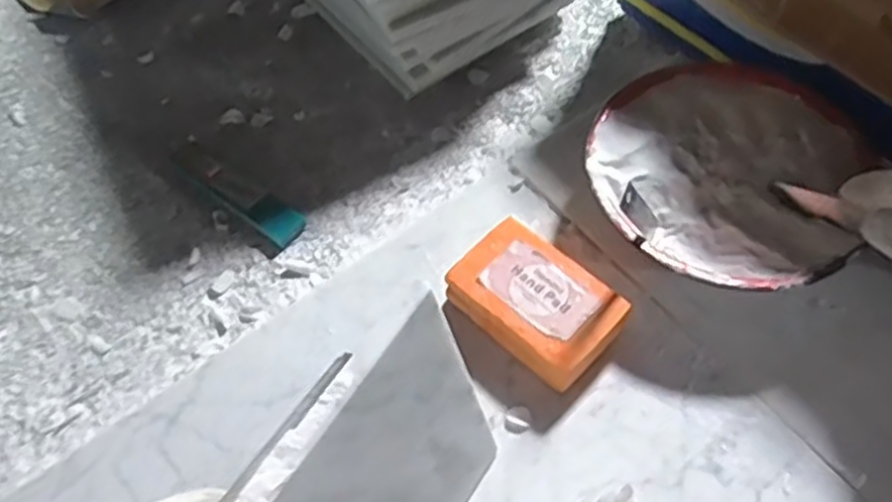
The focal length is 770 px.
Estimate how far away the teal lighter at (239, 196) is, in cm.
52.6
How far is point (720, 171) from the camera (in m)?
0.452
